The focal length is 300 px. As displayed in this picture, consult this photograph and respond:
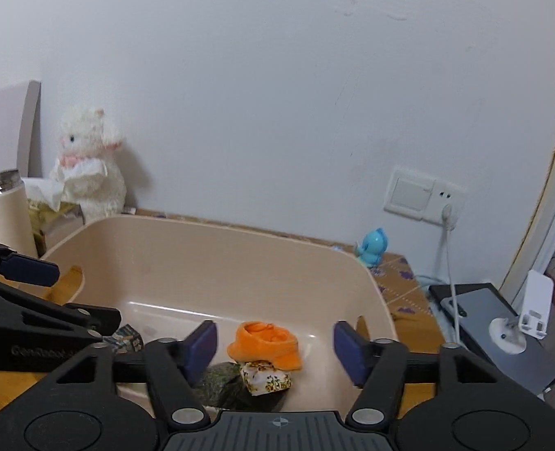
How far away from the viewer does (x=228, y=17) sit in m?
0.442

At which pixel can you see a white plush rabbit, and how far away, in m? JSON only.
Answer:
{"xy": [92, 174], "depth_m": 0.445}

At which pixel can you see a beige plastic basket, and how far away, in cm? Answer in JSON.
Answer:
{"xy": [241, 252], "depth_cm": 31.8}

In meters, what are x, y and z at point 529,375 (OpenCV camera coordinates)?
(0.452, 0.251, 0.355)

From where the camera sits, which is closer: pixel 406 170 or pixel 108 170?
pixel 108 170

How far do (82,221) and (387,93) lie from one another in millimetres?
577

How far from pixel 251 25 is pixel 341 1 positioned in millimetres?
162

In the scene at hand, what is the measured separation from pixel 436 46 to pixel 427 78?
6.8 centimetres

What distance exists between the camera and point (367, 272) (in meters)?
0.279

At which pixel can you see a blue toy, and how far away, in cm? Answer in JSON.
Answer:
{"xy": [372, 248], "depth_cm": 51.6}

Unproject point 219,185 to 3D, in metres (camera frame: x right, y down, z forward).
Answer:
(-0.111, -0.078, 0.577)

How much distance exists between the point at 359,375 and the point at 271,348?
0.490 feet

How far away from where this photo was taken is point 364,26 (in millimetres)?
434

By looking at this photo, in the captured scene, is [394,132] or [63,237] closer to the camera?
[63,237]

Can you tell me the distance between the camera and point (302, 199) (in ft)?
1.896

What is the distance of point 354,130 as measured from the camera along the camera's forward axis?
0.516m

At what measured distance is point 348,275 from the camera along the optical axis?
0.999ft

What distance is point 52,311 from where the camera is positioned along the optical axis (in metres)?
0.109

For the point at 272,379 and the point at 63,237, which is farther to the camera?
the point at 63,237

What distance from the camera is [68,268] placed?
0.249 metres

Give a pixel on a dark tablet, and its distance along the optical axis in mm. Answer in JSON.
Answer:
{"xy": [470, 327], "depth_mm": 461}

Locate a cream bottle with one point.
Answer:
(8, 211)
